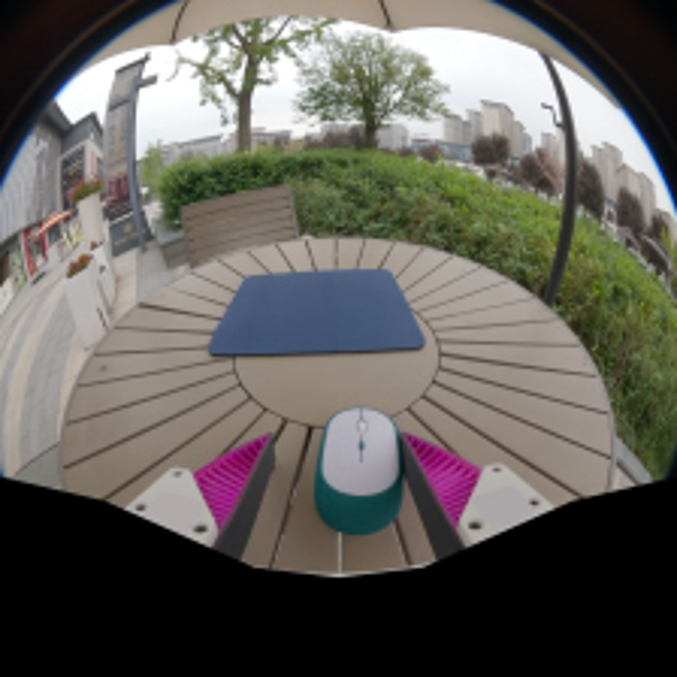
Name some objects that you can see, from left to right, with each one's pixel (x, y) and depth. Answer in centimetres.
- brown wooden chair: [216, 228], 88.0 cm
- blue mouse pad: [361, 309], 34.8 cm

